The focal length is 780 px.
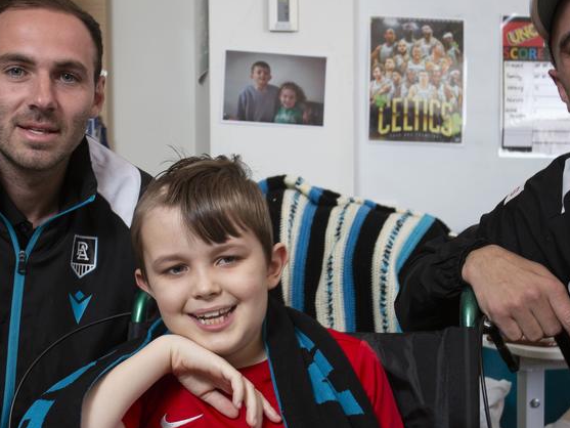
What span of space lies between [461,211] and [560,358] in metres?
1.68

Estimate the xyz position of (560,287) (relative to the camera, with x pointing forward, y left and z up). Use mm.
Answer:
(1329, -460, -123)

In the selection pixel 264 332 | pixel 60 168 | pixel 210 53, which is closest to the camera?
pixel 264 332

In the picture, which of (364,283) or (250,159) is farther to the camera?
(250,159)

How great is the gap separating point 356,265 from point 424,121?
145 centimetres

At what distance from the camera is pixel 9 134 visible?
1482mm

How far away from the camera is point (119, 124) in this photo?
3114mm

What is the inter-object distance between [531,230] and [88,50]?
3.14ft

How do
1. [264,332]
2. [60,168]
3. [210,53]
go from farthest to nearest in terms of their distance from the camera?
[210,53] > [60,168] > [264,332]

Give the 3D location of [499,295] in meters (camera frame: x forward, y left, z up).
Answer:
(1.32, -0.36, -0.14)

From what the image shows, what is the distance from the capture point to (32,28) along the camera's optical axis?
1.53m

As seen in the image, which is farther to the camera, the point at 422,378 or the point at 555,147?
the point at 555,147

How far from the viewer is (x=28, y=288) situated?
1488mm

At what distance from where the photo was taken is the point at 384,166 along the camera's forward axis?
3.02 metres

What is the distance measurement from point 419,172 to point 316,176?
48 centimetres

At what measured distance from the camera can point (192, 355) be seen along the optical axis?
120cm

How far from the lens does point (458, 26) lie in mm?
3076

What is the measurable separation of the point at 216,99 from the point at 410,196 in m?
0.87

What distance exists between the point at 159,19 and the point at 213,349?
2.17m

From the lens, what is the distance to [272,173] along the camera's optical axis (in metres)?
2.75

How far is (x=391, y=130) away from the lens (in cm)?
301

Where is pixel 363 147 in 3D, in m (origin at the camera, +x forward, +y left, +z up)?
(3.00, -0.30, 0.25)
